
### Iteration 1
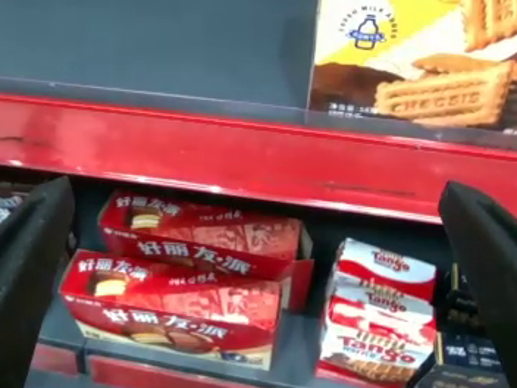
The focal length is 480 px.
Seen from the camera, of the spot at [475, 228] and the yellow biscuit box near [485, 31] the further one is the yellow biscuit box near [485, 31].
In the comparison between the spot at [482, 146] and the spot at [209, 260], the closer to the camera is the spot at [482, 146].
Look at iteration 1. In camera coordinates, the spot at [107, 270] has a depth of 527 mm.

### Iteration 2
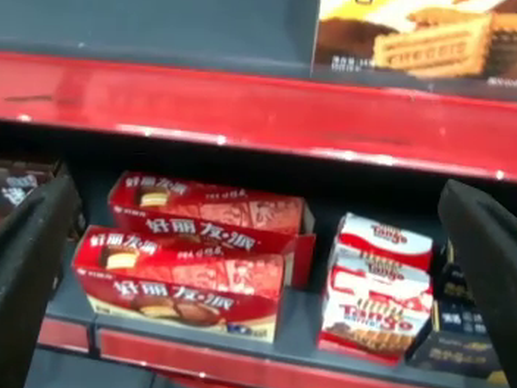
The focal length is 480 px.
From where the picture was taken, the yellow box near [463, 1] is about 217 mm away.
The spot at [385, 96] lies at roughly 257 mm from the camera.

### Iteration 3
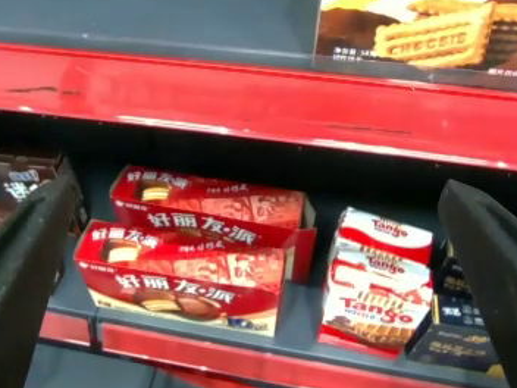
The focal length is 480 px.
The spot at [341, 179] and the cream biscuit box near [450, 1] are 503 mm apart.
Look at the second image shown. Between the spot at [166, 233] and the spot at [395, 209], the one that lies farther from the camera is the spot at [395, 209].
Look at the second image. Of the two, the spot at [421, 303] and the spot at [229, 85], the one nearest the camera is the spot at [229, 85].
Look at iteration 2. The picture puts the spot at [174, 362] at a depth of 613 mm.
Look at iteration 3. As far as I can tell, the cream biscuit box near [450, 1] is 224 mm from the camera.
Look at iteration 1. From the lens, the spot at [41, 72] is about 254 mm away.
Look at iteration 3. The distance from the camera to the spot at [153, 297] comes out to 574 mm.
